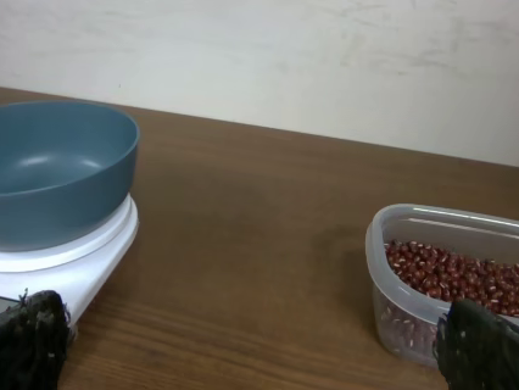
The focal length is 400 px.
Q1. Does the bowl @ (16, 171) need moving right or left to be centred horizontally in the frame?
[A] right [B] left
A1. [A] right

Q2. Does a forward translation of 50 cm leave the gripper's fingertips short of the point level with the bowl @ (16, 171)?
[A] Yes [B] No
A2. [B] No

